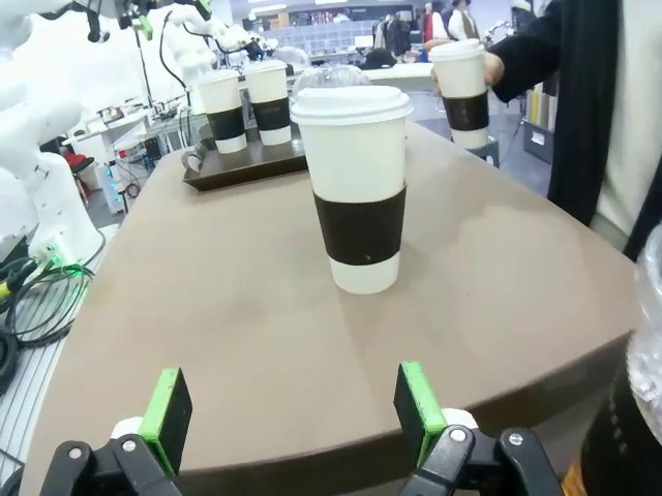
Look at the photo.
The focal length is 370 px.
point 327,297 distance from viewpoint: 0.329 metres
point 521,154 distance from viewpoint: 3.145 metres
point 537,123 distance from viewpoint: 2.869 metres
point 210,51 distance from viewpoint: 2.304 metres
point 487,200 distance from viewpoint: 0.451 metres
